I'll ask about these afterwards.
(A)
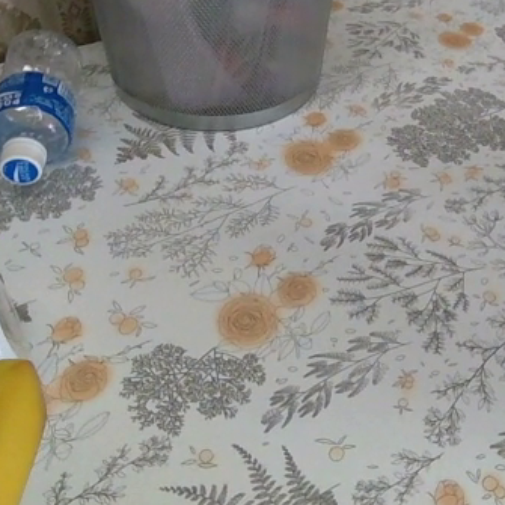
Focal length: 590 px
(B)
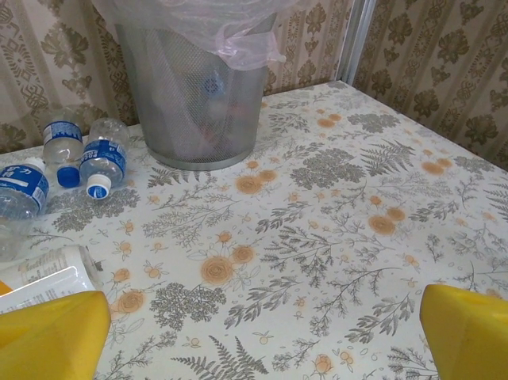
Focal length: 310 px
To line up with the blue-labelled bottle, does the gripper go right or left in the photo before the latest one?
left

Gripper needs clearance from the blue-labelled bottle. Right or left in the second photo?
right

